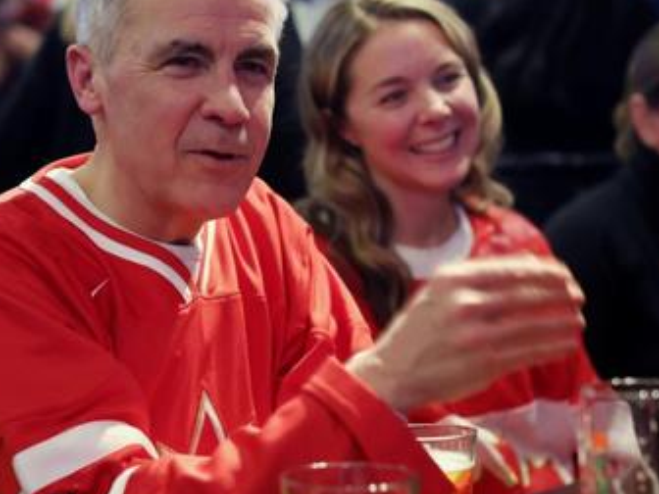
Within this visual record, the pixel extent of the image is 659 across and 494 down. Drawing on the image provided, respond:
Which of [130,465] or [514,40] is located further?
[514,40]

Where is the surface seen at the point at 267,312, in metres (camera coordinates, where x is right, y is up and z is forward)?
(-0.07, -0.08, 2.10)

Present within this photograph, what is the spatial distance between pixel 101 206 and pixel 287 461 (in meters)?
0.55

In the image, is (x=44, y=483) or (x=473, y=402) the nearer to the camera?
(x=44, y=483)

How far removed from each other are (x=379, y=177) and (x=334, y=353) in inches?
34.9

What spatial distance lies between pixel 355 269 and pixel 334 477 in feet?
4.79

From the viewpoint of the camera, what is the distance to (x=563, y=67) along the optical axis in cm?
434

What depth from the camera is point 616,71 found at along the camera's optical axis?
4.40m

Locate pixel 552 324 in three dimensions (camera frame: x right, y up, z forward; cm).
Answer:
(19, -7, 153)

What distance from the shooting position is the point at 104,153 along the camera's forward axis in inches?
79.3

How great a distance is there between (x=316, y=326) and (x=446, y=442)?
1.47 ft

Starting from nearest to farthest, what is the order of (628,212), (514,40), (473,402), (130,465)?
(130,465)
(473,402)
(628,212)
(514,40)

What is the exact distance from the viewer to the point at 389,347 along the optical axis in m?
1.53

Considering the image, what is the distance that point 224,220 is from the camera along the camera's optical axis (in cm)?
215

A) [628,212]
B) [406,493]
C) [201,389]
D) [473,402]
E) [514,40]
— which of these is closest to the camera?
[406,493]

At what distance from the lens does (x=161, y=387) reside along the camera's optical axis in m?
1.92

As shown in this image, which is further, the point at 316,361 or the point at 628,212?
the point at 628,212

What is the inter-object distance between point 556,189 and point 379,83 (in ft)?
4.89

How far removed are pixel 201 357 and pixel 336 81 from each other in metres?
1.15

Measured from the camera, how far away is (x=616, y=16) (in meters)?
4.43

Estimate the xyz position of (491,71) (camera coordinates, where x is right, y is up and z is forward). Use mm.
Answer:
(397, 432, 4362)

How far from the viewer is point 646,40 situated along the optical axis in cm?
378

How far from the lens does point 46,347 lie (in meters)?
1.75
